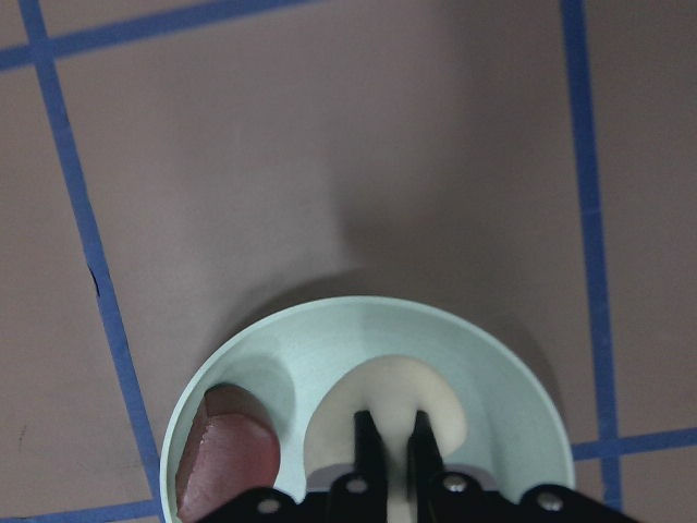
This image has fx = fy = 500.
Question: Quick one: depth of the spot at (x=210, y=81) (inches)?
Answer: It's about 9.2 in away.

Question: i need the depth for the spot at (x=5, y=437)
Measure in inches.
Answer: 10.8 in or so.

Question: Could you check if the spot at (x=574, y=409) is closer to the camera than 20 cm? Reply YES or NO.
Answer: NO.

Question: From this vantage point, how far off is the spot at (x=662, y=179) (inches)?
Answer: The spot at (x=662, y=179) sits about 9.1 in away.

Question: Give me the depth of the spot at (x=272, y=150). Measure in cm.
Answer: It's roughly 23.8 cm from the lens.

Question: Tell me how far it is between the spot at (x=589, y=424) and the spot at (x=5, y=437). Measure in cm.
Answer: Approximately 31.1 cm.

